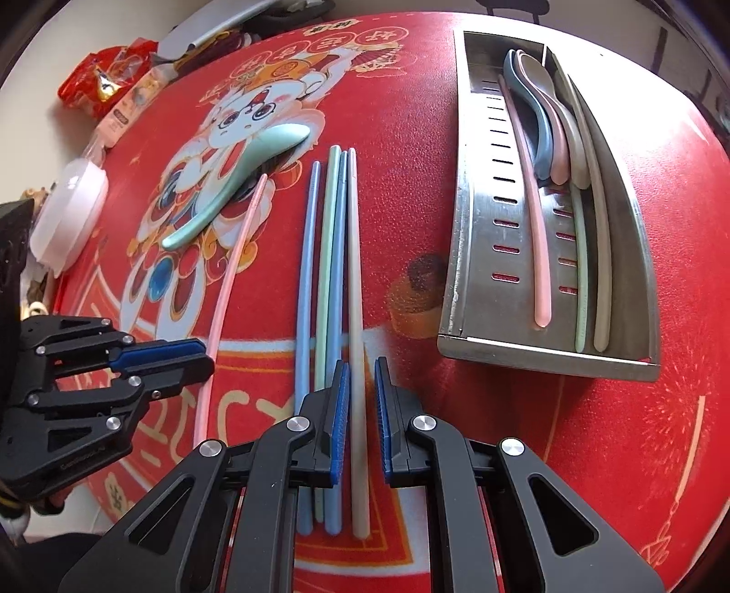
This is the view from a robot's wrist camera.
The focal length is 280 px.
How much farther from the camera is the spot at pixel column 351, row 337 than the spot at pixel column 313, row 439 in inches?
2.3 inches.

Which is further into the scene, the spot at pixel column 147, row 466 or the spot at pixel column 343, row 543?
The spot at pixel column 147, row 466.

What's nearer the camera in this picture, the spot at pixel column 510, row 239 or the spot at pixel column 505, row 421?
The spot at pixel column 505, row 421.

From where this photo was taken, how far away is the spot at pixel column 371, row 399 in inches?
5.0 inches.

